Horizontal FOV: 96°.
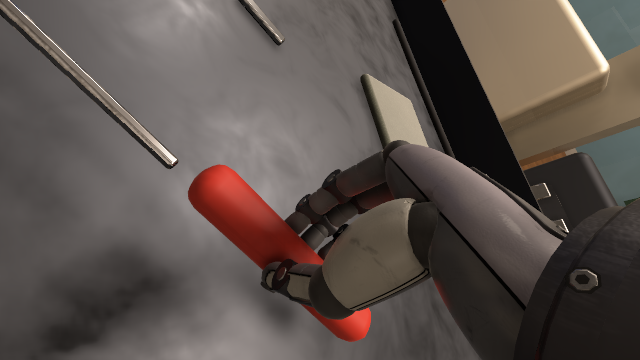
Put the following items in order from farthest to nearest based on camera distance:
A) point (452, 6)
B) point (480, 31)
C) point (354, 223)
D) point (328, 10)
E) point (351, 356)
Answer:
point (452, 6) > point (480, 31) > point (328, 10) > point (351, 356) > point (354, 223)

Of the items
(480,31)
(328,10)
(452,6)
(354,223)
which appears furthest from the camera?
(452,6)

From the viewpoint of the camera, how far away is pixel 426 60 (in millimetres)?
742

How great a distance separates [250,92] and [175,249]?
15.0 cm

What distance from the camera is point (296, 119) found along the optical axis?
28.8 centimetres

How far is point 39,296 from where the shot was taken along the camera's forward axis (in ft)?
0.384

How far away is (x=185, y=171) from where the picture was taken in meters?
0.183

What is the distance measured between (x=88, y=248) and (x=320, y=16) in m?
0.413

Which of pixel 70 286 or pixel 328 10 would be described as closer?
pixel 70 286

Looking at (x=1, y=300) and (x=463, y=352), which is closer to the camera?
(x=1, y=300)

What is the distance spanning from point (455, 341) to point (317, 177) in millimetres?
272

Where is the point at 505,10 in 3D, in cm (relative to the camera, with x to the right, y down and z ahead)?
(109.7, -100.2, 170.4)

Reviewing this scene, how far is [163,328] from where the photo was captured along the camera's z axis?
143 millimetres

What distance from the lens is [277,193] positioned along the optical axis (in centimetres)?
23.2

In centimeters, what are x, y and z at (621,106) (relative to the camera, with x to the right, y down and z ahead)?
(164.1, -40.0, 156.9)

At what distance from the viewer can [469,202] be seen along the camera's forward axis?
71mm

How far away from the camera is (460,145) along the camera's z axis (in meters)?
0.675

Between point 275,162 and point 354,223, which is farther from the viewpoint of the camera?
point 275,162

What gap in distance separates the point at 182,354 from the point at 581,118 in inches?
88.57

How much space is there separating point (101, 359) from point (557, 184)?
1.950m

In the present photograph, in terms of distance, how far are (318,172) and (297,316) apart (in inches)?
5.14

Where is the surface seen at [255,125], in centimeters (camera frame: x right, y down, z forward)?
(-5.4, -4.6, 24.3)

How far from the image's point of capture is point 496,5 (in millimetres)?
1738
